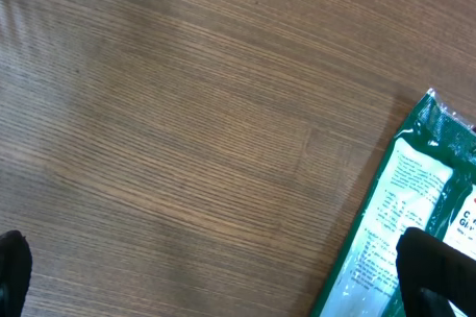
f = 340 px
In the photo, the packet near (453, 188) is found to the right of the gripper.
The remaining forward travel before the fingers are even with the packet near (453, 188) is 15.0 centimeters.
